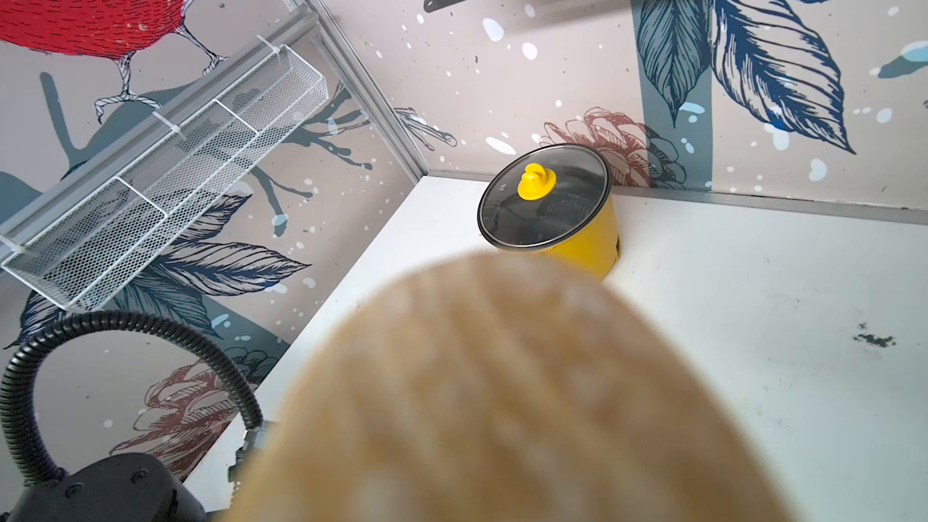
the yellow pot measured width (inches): 7
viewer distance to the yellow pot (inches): 17
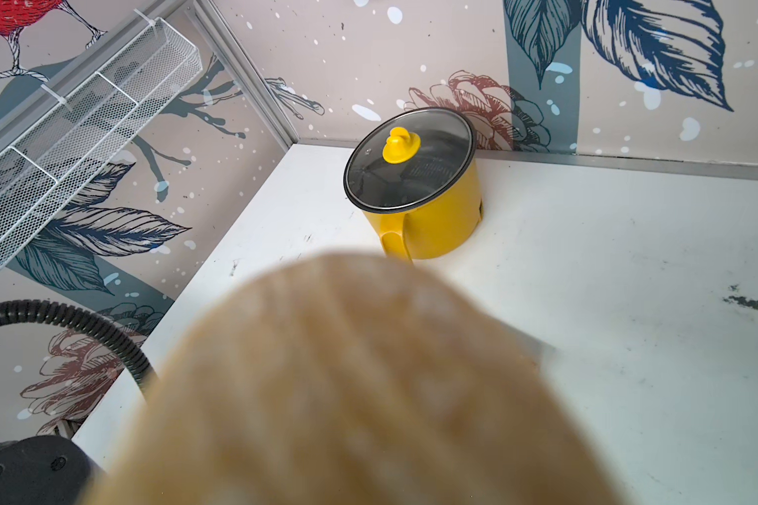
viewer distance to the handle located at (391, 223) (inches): 15
